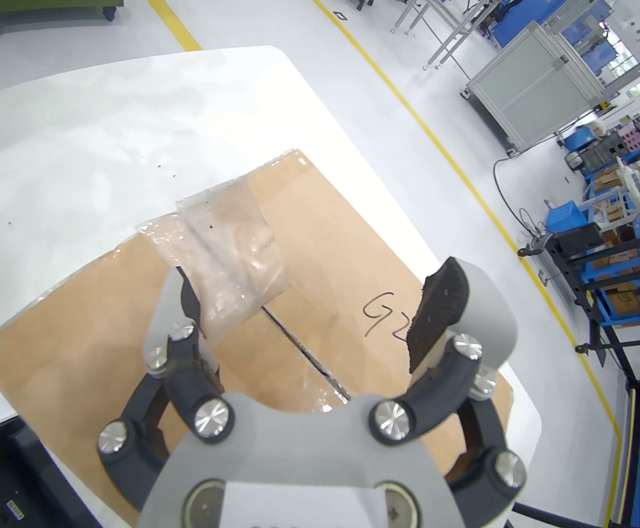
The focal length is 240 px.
From where the picture was taken, pixel <218, 89> is about 0.401 m away.
The Euclidean distance from pixel <456, 293> to pixel <218, 89> measures 0.486 m.
Along the depth axis, pixel <412, 18> lies beyond pixel <124, 364> by 2.570 m.
Comparing pixel <213, 218> with pixel <456, 293>, the nearer to the camera is pixel <456, 293>.
In the real scene, pixel <412, 18> and pixel <124, 364> are separated by 4.220 m, point to point.
As the crow flies, pixel <206, 311> to pixel <172, 277> is 0.043 m.
